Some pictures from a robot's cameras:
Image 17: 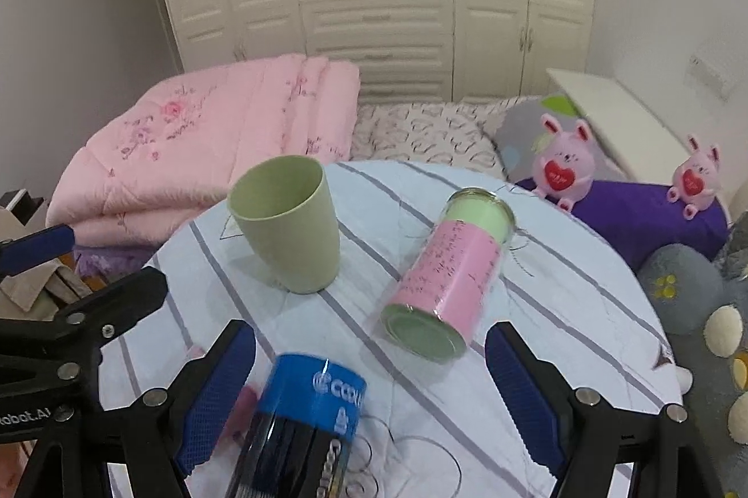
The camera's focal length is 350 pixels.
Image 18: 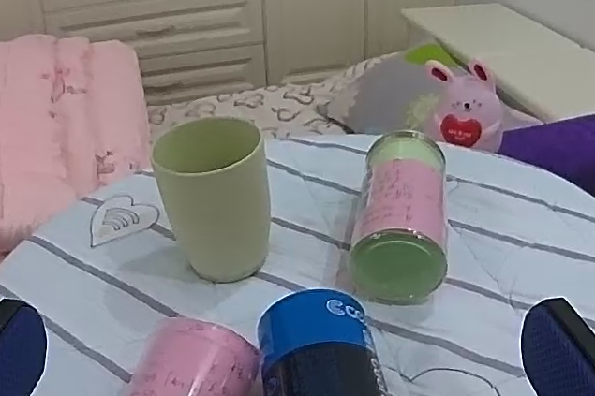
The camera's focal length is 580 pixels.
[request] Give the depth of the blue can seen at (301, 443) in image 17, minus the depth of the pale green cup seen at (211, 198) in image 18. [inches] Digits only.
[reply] -7.9
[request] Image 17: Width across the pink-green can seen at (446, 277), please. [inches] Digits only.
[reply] 2.1
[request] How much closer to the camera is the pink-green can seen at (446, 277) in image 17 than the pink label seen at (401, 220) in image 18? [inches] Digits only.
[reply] 5.2
